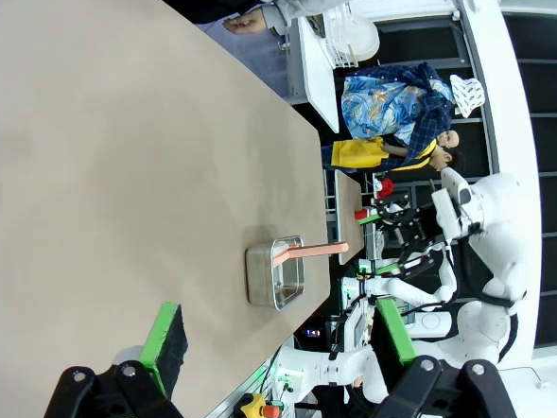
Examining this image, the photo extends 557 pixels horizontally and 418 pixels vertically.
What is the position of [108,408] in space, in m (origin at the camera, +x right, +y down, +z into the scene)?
(-0.054, 0.063, 0.087)

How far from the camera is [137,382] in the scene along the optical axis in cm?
8.7

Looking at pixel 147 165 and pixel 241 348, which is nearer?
pixel 147 165

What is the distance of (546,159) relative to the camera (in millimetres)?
3488

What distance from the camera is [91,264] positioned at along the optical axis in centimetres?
28.8

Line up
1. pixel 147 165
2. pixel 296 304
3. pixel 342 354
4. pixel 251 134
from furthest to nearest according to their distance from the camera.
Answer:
pixel 342 354 > pixel 296 304 > pixel 251 134 > pixel 147 165

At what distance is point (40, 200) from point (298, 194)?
0.717m

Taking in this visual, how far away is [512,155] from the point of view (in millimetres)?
3704

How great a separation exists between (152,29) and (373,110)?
160.4 centimetres

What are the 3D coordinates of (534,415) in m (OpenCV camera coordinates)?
(2.755, 2.188, 2.424)

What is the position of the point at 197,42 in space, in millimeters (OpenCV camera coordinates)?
(-126, -262, 485)

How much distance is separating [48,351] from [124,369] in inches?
8.29

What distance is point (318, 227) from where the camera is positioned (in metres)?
1.085

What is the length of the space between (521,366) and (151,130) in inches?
201.08

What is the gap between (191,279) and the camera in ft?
1.445

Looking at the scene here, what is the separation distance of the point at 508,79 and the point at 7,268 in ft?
16.900

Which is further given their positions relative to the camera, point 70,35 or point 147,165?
point 147,165

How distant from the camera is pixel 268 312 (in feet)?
2.184

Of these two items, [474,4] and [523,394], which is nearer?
[523,394]

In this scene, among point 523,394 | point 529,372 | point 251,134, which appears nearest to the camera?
point 251,134

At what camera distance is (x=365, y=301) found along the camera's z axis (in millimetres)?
2293

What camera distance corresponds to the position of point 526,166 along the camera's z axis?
3.614m

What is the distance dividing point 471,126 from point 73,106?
4942 millimetres
